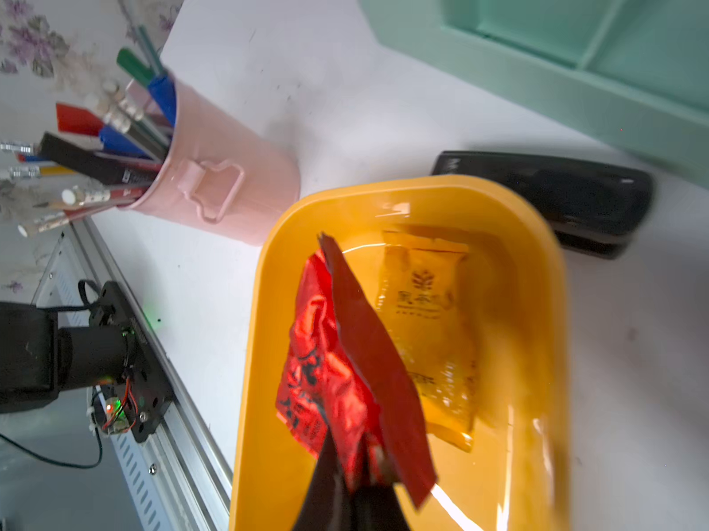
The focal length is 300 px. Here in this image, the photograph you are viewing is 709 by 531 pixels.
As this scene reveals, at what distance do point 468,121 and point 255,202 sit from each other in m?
0.160

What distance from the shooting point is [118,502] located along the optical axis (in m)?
0.321

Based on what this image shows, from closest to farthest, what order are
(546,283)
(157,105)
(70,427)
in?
(546,283) < (157,105) < (70,427)

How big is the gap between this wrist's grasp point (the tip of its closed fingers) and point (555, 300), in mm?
94

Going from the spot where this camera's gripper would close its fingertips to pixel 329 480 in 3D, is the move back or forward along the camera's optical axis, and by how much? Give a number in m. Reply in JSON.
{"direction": "back", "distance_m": 0.027}

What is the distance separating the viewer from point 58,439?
0.399 m

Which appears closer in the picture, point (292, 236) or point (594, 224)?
point (594, 224)

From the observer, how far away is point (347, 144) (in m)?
0.245

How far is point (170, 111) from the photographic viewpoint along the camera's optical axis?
0.565ft

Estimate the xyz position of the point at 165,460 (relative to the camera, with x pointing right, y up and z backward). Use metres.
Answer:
(-0.195, -0.187, -0.297)

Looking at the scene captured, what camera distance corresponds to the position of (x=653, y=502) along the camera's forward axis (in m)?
0.146

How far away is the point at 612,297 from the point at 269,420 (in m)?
0.203

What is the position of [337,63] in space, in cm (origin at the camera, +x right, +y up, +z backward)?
(-1.6, 16.6, -26.1)

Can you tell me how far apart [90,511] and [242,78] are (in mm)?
506

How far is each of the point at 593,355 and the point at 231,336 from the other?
10.63 inches

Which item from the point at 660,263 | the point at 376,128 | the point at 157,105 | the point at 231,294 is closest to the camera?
the point at 660,263

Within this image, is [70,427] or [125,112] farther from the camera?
[70,427]

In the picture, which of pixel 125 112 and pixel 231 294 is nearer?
pixel 125 112

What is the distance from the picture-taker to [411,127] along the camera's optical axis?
22.1 cm

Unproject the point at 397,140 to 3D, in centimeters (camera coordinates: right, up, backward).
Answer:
(3.2, 8.7, -22.5)

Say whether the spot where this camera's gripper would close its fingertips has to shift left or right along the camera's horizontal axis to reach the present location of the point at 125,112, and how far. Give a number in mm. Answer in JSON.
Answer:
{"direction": "left", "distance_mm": 103}

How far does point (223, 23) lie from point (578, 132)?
0.389m

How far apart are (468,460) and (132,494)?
36.0 cm

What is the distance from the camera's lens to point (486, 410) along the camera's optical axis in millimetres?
175

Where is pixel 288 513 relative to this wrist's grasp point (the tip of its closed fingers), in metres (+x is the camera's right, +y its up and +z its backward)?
(-0.040, -0.101, -0.098)

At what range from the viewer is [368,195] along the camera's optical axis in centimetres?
16.5

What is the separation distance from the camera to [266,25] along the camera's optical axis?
312 millimetres
